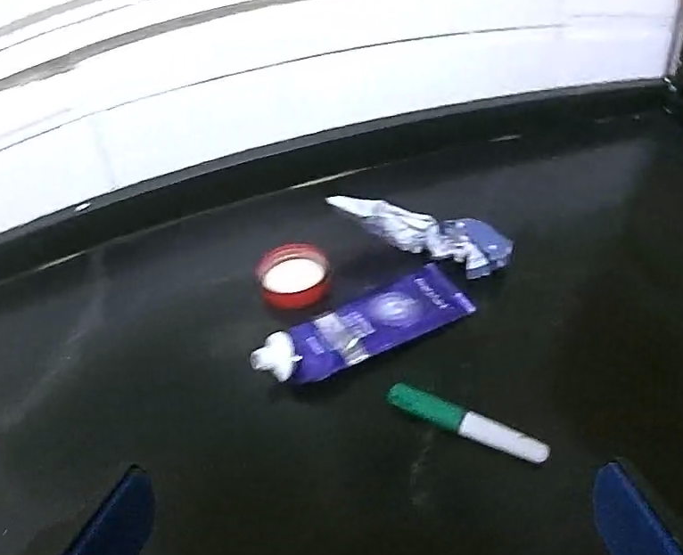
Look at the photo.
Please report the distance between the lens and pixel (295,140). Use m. Roughly 0.474 meters from the viewpoint.
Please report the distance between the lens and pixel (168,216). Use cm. Its depth is about 46.4 centimeters.
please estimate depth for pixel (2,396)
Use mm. 344 millimeters or so.
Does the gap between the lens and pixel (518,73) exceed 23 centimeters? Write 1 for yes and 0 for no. 1
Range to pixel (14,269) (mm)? Its depth is about 432 millimeters.
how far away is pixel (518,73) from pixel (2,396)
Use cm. It comes to 54.2 centimeters.
